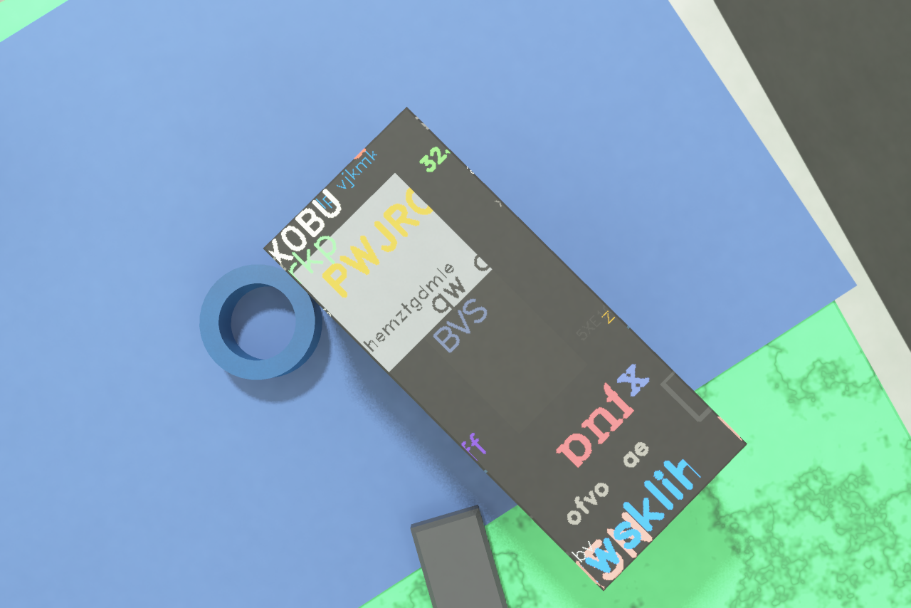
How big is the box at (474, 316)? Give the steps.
True span ≈ 15.6 cm
Opposite edges: (335, 177), (675, 517)
Span in the image = sqrt((675 - 335)^2 + (517 - 177)^2) = 481 px
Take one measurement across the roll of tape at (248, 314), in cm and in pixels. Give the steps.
True span ≈ 4.9 cm
Opposite edges: (216, 282), (300, 366)
Span in the image = sqrt((300 - 216)^2 + (366 - 282)^2) = 119 px
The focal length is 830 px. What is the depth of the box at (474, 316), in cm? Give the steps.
Distance from the camera = focal length * true span / span in the image = 830 * 15.6 / 481 = 26.9 cm
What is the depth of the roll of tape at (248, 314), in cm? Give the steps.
Distance from the camera = focal length * true span / span in the image = 830 * 4.9 / 119 = 34.2 cm
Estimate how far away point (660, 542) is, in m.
0.36
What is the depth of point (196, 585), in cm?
35.8
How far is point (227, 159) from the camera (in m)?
0.37
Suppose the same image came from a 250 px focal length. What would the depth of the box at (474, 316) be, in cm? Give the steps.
Distance from the camera = focal length * true span / span in the image = 250 * 15.6 / 481 = 8.1 cm
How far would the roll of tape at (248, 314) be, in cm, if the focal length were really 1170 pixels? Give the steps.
Distance from the camera = focal length * true span / span in the image = 1170 * 4.9 / 119 = 48.2 cm
